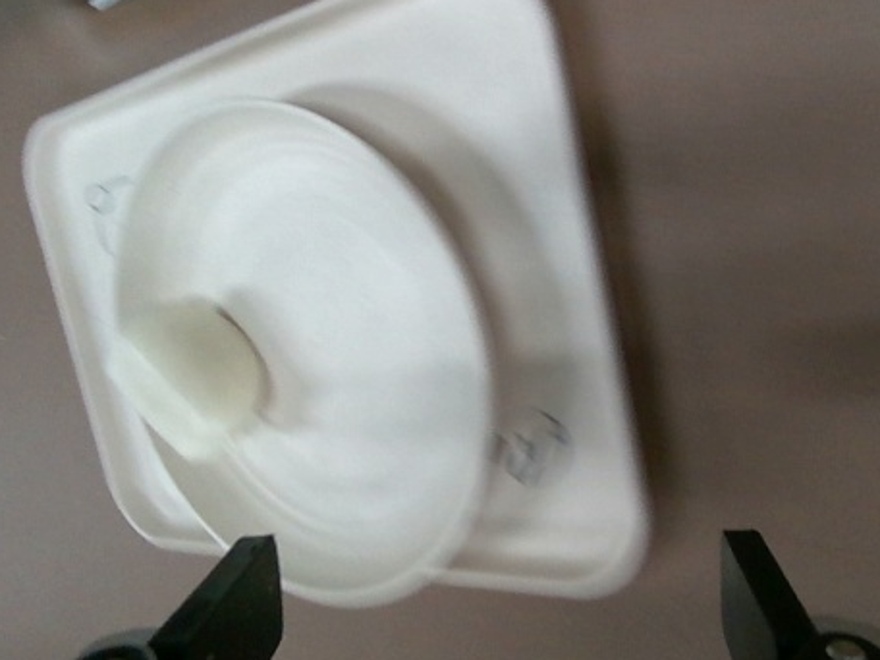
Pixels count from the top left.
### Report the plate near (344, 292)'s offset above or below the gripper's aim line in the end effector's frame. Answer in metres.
Up by 0.036 metres

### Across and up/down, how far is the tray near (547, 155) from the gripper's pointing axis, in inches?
Right by 0.4 inches; up by 3.5 inches

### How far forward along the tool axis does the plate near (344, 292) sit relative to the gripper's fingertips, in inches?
5.7 inches

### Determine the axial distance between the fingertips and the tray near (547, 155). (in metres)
0.099 metres

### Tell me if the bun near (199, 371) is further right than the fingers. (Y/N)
N

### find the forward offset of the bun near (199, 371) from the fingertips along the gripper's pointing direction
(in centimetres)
14.5 centimetres

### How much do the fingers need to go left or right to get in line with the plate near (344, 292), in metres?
Left by 0.072 metres

